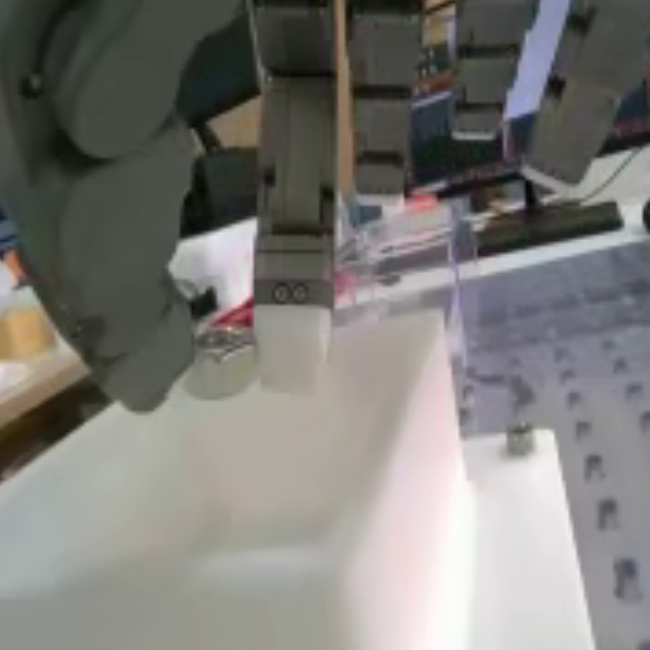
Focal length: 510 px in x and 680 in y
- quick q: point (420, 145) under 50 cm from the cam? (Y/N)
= N.
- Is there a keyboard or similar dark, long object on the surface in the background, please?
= Yes, there is.
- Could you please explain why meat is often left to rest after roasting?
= Resting lets the juices settle back through the meat, so less is lost when it is carved.
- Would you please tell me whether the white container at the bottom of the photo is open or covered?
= It's open.
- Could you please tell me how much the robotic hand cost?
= I'm sorry, but the photo doesn't show what the robotic hand cost.
